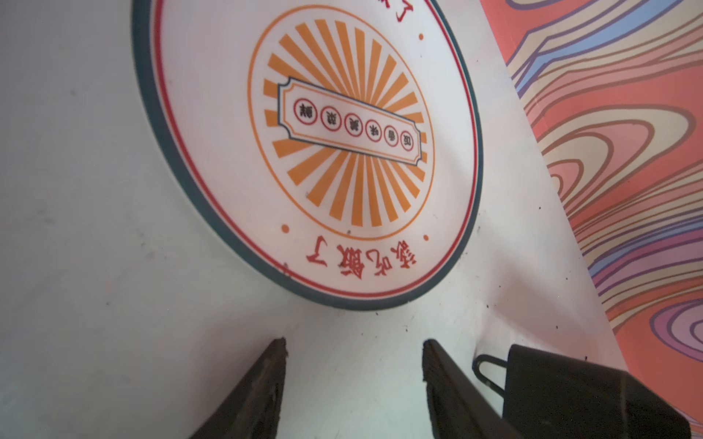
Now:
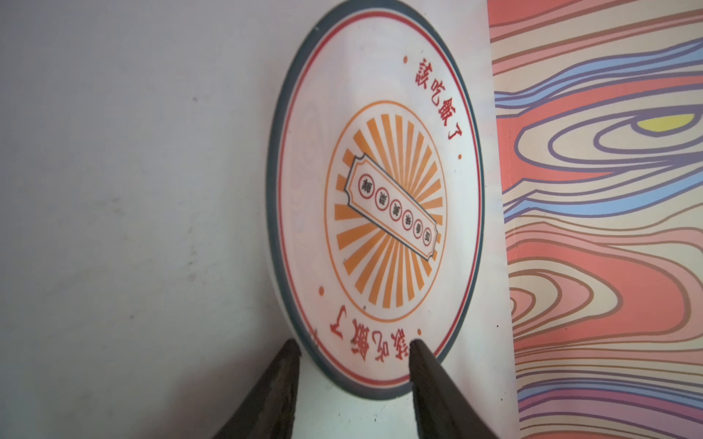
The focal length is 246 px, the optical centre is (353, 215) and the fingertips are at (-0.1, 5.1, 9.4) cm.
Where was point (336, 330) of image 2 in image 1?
[316, 259]
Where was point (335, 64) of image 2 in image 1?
out of view
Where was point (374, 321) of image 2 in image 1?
[365, 241]
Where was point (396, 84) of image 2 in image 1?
out of view
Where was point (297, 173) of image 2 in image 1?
[204, 124]
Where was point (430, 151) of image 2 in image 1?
[378, 45]
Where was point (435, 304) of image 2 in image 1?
[439, 205]
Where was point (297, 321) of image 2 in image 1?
[256, 261]
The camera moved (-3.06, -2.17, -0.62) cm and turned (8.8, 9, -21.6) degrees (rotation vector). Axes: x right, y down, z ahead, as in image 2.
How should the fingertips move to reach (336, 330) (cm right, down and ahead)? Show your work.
Same point in image 1: (316, 259)
Lens distortion: small
Without the rotation = (316, 259) rotated by (-8.8, -9, 21.6) degrees = (252, 275)
Parallax in x = 252 - 336 = -84 px
Pixels from centre = 252 - 353 = -101 px
Depth = (focal length * move right - pixels from centre * move ahead) / parallax = (246 * (-3.06) - (-101) * (-0.62)) / (-84) = (-752.76 - 62.62) / (-84) = -815.38 / (-84) = 9.7 cm
Right of the camera ~ -0.7 cm
Down from the camera ~ 4.2 cm
Offset = (right, down, depth) - fingertips = (-0.7, 4.2, 9.7) - (-0.1, 5.1, 9.4) = (-0.6, -0.9, 0.3) cm
Between the fingers? maybe
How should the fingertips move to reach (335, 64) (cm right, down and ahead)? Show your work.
Same point in image 1: out of view, so can't triangulate
Depth by eye ~ 9.9 cm
Right of the camera ~ -0.7 cm
Down from the camera ~ -5.7 cm
Offset = (right, down, depth) - fingertips = (-0.7, -5.7, 9.9) - (-0.1, 5.1, 9.4) = (-0.6, -10.8, 0.5) cm
Between the fingers? no
